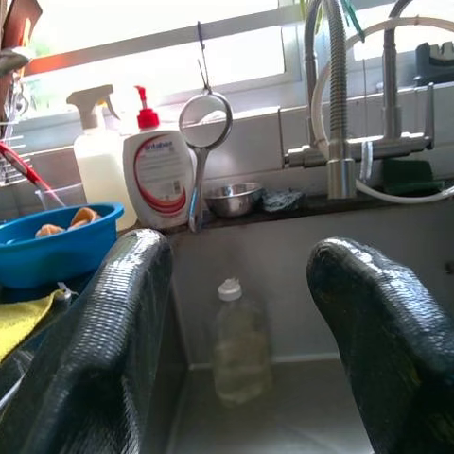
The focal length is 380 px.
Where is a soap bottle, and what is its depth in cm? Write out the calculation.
Location: (157, 158)
Endpoints: (123, 157), (193, 157)
Size in pixels = 193 - 123 = 70 px
Real size ≈ 9.5 cm
Distance from the camera = focal length × real size / size in pixels = 380 × 9.5 / 70 = 51.6 cm
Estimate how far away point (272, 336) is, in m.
0.568
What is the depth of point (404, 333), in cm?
6.0
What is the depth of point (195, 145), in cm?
53.7
